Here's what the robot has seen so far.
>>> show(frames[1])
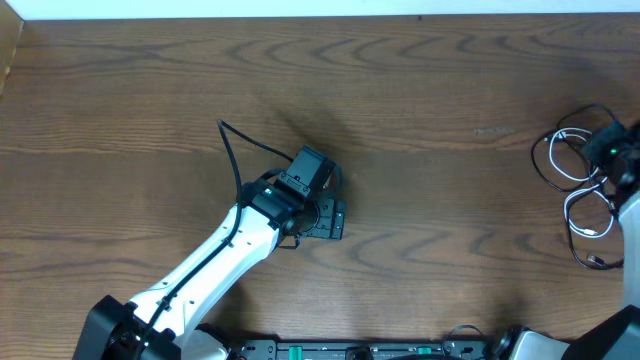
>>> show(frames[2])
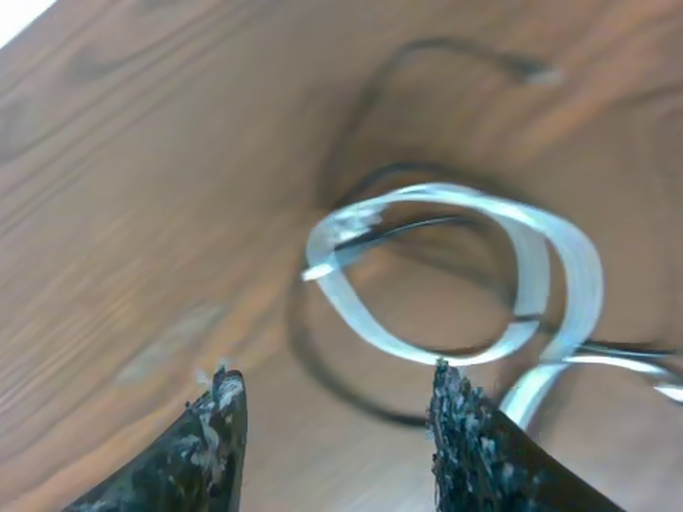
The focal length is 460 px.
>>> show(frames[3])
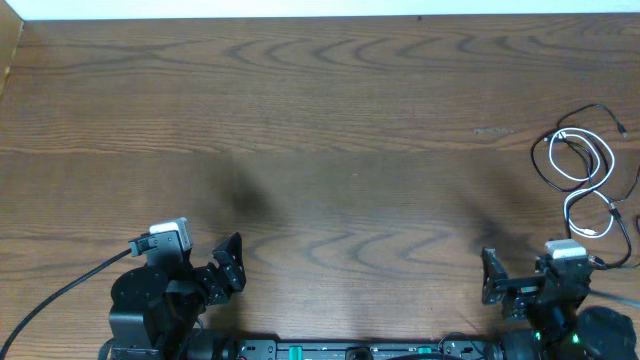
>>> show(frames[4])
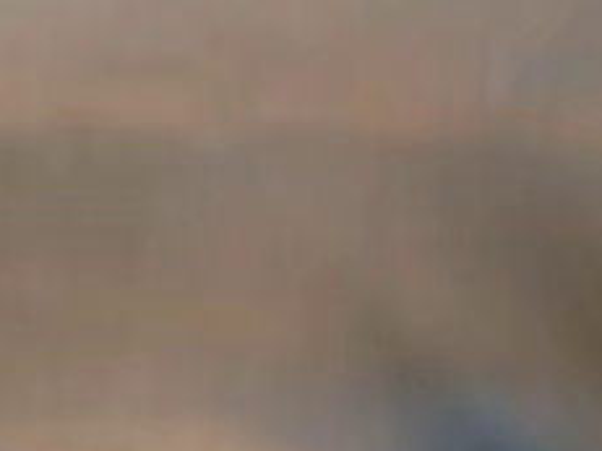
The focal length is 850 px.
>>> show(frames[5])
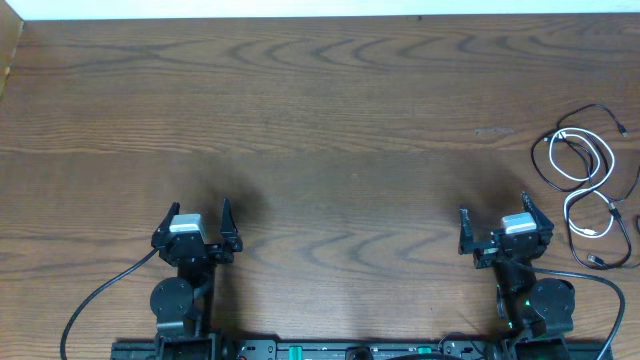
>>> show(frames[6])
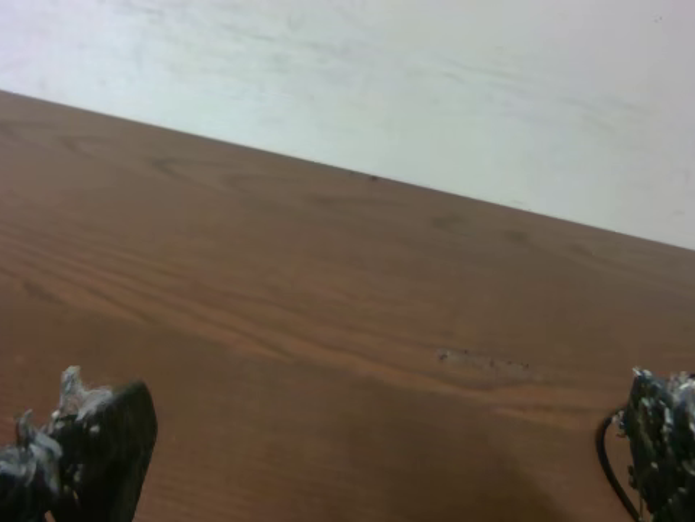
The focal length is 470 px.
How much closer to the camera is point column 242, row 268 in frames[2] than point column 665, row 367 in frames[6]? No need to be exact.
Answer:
3 in
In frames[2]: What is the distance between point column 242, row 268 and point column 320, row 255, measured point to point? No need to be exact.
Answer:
2 in
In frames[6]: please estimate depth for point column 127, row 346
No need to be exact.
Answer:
13 in
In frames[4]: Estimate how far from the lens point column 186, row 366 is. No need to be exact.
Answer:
14 in
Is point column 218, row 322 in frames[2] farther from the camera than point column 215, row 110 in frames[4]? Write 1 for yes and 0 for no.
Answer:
0
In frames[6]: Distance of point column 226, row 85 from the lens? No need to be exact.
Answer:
23 in
